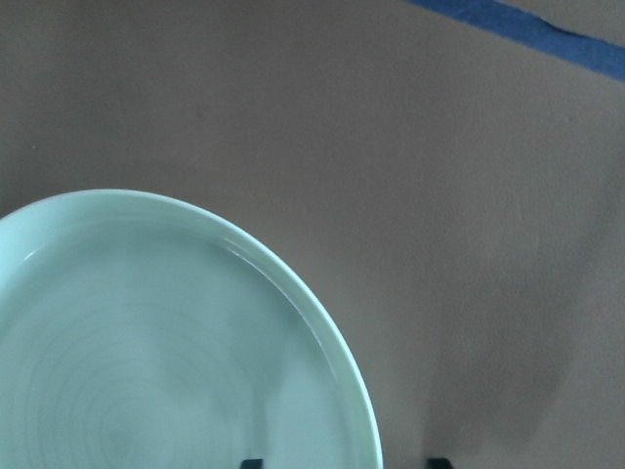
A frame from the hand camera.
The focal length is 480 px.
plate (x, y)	(147, 371)
